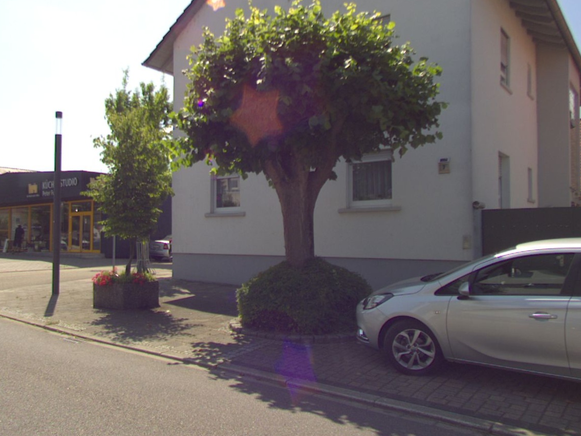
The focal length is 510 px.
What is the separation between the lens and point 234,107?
754cm

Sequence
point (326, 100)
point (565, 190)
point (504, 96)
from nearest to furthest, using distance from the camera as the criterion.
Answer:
point (326, 100), point (504, 96), point (565, 190)

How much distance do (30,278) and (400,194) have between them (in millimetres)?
12702

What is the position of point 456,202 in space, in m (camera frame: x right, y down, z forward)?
(3.14, -0.28, 10.40)

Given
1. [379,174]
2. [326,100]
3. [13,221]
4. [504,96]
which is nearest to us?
[326,100]

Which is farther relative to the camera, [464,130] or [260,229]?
[260,229]

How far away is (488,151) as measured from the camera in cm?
1130

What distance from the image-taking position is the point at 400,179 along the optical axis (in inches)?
433

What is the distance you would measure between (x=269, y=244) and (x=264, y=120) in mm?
5635

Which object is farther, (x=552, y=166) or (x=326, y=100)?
(x=552, y=166)

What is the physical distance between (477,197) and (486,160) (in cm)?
111

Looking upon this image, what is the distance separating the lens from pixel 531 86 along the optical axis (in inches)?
612

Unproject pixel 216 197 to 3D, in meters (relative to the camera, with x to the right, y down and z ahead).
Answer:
(-2.07, -0.56, 14.08)

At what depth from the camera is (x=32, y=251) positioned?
94.2 feet

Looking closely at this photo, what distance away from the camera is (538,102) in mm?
15877

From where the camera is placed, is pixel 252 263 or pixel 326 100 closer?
pixel 326 100

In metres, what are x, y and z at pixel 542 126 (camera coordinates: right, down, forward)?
(7.10, -2.53, 15.79)

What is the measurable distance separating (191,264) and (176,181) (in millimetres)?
2385

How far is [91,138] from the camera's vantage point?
33.5 ft

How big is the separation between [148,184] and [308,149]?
13.8 ft

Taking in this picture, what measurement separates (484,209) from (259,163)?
15.2 ft

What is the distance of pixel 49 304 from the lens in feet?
35.4

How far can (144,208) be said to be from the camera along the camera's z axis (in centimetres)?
1014
